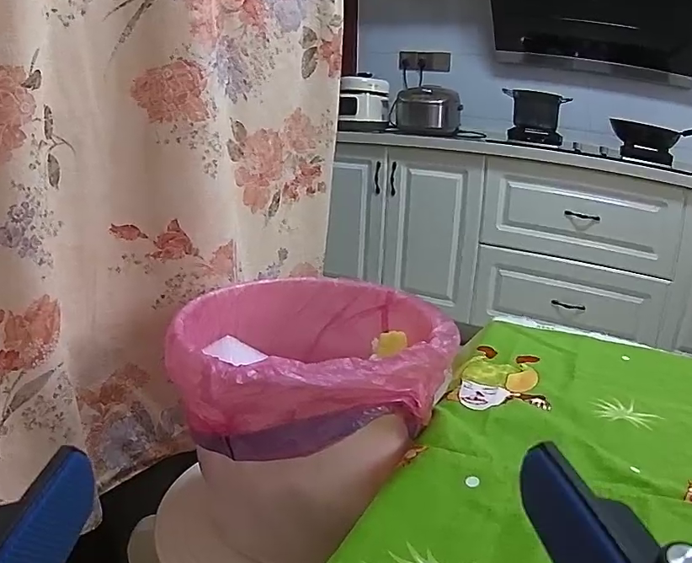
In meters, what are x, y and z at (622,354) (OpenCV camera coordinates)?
(0.339, 0.084, 0.566)

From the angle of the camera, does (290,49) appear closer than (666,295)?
Yes

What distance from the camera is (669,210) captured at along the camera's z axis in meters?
1.52

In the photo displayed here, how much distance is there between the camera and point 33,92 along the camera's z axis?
13.06 inches

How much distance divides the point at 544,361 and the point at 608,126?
1877 millimetres

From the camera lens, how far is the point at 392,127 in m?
2.08

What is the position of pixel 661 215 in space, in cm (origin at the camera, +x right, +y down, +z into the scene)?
(108.4, -23.6, 153.6)

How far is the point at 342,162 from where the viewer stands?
2.04 m

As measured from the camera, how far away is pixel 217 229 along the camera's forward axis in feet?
1.80

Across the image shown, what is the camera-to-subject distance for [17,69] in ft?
1.02

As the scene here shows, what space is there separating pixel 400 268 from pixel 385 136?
51.9cm

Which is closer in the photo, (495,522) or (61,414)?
(495,522)

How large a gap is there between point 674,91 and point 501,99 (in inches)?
32.04

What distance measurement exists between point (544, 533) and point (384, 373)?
258 millimetres

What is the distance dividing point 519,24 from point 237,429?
213.9cm

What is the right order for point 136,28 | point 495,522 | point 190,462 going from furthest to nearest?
1. point 190,462
2. point 136,28
3. point 495,522

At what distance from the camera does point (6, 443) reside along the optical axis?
353 millimetres

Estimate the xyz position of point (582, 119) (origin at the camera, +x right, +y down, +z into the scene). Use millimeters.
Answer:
(1047, -715, 2040)

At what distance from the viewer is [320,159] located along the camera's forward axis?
777mm

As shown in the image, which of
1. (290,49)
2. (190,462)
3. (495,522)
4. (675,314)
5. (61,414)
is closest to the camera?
(495,522)

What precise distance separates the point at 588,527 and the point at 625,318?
6.130 ft

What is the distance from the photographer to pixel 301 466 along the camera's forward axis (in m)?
0.36
